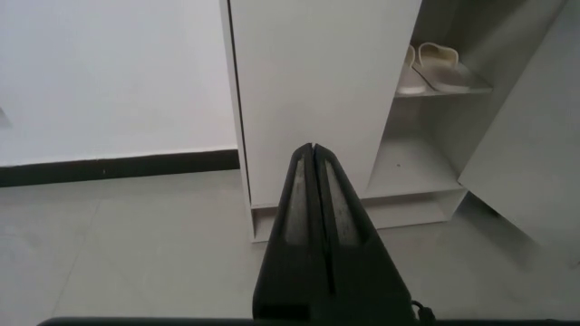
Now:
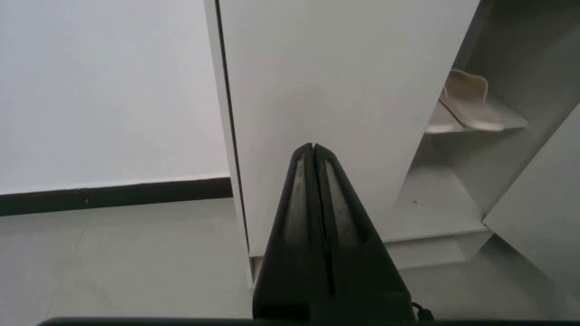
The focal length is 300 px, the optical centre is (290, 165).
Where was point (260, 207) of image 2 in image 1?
[262, 154]
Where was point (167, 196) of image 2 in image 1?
[176, 168]
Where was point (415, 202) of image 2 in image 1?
[399, 165]
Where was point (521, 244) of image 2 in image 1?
[488, 195]
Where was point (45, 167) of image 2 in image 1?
[69, 139]
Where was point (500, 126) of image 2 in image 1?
[467, 88]
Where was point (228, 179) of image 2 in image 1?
[236, 151]
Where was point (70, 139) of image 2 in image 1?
[92, 112]
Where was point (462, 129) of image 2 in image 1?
[434, 92]
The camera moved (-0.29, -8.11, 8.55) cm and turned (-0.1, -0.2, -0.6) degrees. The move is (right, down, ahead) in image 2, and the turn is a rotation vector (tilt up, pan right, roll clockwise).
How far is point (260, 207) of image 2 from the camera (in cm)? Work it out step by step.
Match in image 1: (262, 154)
Lens distortion: small
With the camera's turn undone = (262, 154) rotated by (0.1, 0.2, 0.6) degrees = (263, 153)
Parallax in y = 153 − 207 = -54 px
Pixels from centre = 153 − 165 = -12 px
Depth = (focal length × move down − pixels from centre × move ahead) / parallax = (300 × (-8.11) − (-12) × 8.55) / (-54) = (-2433 − (-102.6)) / (-54) = -2330.4 / (-54) = 43.2 cm
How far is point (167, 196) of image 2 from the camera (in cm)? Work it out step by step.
Match in image 1: (176, 168)
Lens distortion: small
With the camera's turn undone = (176, 168) rotated by (0.1, 0.2, 0.6) degrees = (177, 166)
Parallax in y = 166 − 196 = -30 px
Pixels from centre = 166 − 165 = 1 px
Depth = (focal length × move down − pixels from centre × move ahead) / parallax = (300 × (-8.11) − 1 × 8.55) / (-30) = (-2433 − 8.55) / (-30) = -2441.55 / (-30) = 81.4 cm
